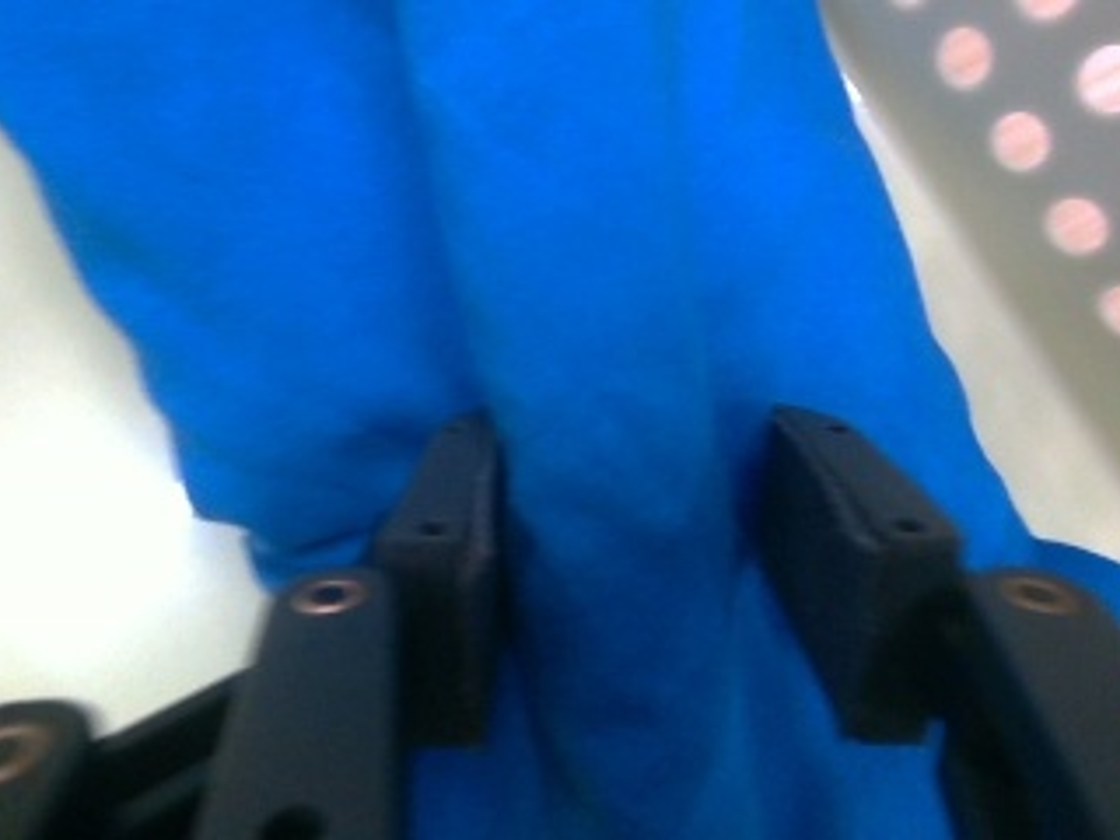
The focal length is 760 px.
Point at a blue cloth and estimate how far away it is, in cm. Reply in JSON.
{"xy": [421, 211], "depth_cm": 8.9}
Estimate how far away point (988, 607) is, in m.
0.06
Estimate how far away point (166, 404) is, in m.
0.09
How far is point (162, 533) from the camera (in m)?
0.11
